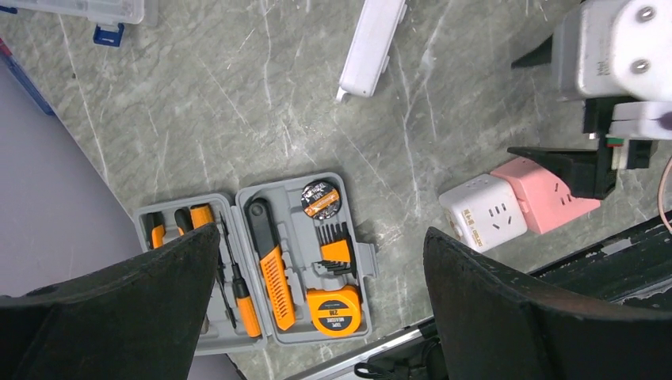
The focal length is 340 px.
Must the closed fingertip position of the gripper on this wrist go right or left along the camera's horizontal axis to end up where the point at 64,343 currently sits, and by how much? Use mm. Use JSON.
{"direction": "left", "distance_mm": 45}

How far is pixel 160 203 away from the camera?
1.280 ft

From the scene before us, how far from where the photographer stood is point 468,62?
1.118 feet

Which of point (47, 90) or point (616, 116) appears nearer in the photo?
point (616, 116)

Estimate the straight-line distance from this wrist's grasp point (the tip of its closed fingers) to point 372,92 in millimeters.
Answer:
172

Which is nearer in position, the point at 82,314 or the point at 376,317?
the point at 82,314

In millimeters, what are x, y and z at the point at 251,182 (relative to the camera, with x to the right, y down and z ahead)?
(-96, -11, 394)

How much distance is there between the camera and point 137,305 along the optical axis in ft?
0.28

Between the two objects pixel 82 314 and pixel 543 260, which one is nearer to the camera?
pixel 82 314

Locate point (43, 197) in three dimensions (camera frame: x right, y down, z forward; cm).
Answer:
(-31.9, 0.6, 36.9)

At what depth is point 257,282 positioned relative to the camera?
39.6cm

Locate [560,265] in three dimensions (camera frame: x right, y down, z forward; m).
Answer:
(0.253, 0.083, 0.380)

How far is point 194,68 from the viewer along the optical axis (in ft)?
1.22

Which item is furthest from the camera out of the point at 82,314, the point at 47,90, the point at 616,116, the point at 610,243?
the point at 47,90

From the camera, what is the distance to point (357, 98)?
0.36 meters

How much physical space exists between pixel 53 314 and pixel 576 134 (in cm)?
42.0

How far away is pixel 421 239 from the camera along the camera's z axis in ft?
1.28

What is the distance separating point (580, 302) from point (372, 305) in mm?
361

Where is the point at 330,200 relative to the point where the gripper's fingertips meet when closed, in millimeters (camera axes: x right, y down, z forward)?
(2, -8, 222)

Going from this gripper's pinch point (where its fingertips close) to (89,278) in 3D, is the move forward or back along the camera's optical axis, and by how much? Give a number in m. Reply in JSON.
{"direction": "back", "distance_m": 0.062}

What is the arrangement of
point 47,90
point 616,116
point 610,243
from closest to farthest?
point 616,116, point 610,243, point 47,90

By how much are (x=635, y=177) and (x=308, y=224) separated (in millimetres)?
345

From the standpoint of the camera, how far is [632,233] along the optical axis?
0.36m

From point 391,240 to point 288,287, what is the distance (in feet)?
0.44

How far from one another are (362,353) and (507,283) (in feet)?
1.27

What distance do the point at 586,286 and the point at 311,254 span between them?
31.1 centimetres

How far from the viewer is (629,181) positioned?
1.151 feet
